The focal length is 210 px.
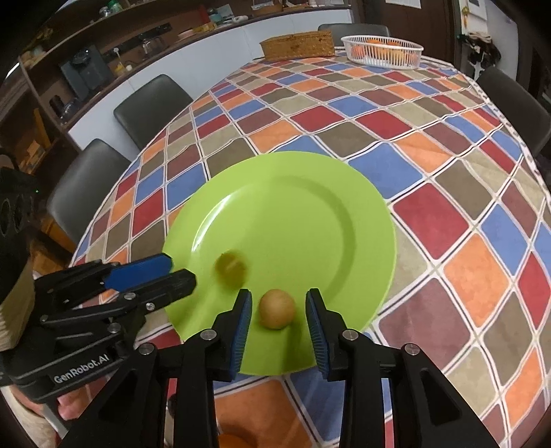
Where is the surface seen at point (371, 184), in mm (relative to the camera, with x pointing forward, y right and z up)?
(177, 84, 48)

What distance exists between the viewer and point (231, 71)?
121.1cm

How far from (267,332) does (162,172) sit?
1.097ft

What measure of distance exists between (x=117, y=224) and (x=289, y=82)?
485 mm

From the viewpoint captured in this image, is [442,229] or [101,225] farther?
[101,225]

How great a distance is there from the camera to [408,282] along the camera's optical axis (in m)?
0.147

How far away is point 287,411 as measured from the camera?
12.0 centimetres

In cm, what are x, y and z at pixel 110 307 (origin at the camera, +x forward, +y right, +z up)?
(7.9, -8.6, -3.6)

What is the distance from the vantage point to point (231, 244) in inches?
7.99

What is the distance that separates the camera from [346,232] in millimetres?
174

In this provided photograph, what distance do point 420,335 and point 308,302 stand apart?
0.102 m

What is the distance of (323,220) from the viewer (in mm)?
189

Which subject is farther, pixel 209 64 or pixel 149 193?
pixel 209 64

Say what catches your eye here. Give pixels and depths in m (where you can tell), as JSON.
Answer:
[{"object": "lime green plate", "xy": [309, 192], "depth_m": 0.207}, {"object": "tan round fruit", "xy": [277, 308], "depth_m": 0.140}, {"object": "white slatted basket", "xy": [382, 50]}, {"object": "small green fruit", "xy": [230, 269], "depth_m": 0.179}, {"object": "orange fruit", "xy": [229, 441]}, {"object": "woven box", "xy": [297, 44]}]

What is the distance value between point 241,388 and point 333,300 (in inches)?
4.02

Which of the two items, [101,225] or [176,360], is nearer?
[176,360]

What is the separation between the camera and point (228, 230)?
0.212m

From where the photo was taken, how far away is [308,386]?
5.02 inches
